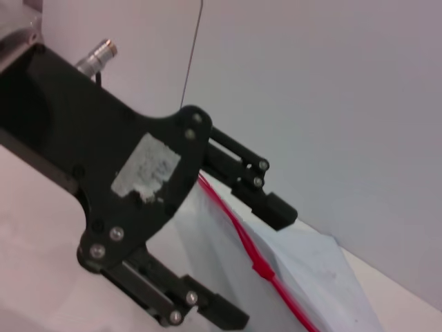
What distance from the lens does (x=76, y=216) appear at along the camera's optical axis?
39.5 centimetres

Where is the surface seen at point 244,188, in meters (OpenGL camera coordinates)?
(0.010, -0.012, -0.225)

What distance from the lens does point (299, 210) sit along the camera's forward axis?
50.3 cm

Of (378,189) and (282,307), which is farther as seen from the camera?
(378,189)

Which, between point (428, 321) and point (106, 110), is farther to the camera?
point (428, 321)

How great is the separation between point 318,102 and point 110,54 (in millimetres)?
285

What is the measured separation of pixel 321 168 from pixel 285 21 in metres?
0.169

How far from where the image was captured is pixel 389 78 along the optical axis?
1.328 feet

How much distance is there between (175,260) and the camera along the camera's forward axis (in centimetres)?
37.5

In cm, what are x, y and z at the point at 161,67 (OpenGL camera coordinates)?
(-9.5, 14.6, -61.7)

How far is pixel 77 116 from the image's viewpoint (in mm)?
172

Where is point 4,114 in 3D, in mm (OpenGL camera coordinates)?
(-84, 20, -161)

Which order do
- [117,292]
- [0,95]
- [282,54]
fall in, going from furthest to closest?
1. [282,54]
2. [117,292]
3. [0,95]

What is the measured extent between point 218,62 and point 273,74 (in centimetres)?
8.8

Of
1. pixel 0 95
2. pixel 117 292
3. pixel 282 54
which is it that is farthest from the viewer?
pixel 282 54

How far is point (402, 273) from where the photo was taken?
43.3cm

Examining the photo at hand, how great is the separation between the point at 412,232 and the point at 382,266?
0.052 m

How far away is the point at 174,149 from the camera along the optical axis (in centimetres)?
18.6

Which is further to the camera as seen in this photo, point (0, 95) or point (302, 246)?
point (302, 246)

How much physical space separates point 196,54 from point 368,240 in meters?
0.321

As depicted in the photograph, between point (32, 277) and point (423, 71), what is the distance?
14.69 inches

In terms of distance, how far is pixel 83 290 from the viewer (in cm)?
32.0

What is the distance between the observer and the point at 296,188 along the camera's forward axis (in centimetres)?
50.0
